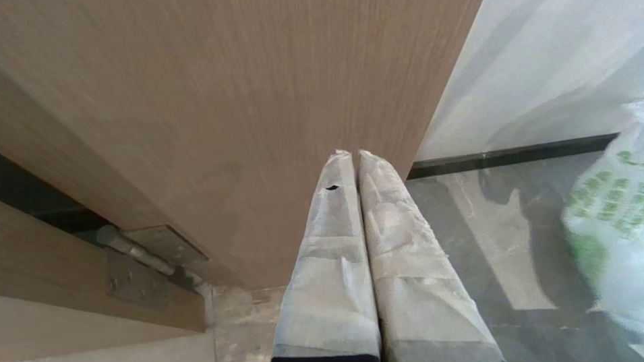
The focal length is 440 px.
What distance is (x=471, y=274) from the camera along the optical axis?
705mm

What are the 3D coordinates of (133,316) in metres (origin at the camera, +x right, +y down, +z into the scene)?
(-0.184, 0.132, 0.422)

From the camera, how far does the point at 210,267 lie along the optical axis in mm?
548

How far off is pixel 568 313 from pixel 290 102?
25.92 inches

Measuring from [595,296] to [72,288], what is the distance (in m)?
0.72

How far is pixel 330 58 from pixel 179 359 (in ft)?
1.95

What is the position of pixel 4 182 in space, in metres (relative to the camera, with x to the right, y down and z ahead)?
(-0.192, 0.001, 0.261)

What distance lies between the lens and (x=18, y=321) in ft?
1.08

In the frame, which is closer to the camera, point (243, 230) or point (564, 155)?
point (243, 230)

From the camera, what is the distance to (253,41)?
0.543ft

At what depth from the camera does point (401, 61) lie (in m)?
0.19

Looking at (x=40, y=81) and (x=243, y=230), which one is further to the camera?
(x=243, y=230)

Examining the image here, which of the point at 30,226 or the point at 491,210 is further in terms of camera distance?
the point at 491,210

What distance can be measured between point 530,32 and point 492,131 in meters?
0.24

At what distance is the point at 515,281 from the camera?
2.287 ft

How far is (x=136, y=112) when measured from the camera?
0.20m

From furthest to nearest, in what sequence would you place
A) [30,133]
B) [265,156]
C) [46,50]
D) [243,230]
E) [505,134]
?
[505,134]
[243,230]
[265,156]
[30,133]
[46,50]

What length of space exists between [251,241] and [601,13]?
1.366 feet

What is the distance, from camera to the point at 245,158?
260 millimetres

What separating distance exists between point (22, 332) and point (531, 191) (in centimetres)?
73.7

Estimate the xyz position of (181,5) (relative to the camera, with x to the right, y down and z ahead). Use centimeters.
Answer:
(-4.6, -5.8, 14.4)

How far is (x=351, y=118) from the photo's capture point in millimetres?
232

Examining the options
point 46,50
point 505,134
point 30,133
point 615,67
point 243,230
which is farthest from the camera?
point 505,134
